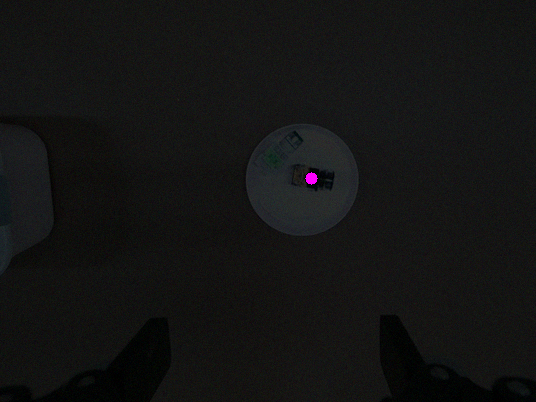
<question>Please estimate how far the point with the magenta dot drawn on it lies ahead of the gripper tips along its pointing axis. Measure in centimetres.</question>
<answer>Roughly 41.7 cm.</answer>
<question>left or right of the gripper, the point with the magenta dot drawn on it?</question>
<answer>Pretty sure it's right.</answer>
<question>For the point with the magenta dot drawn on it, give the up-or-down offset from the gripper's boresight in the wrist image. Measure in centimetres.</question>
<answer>Estimate: 3.4 cm up.</answer>
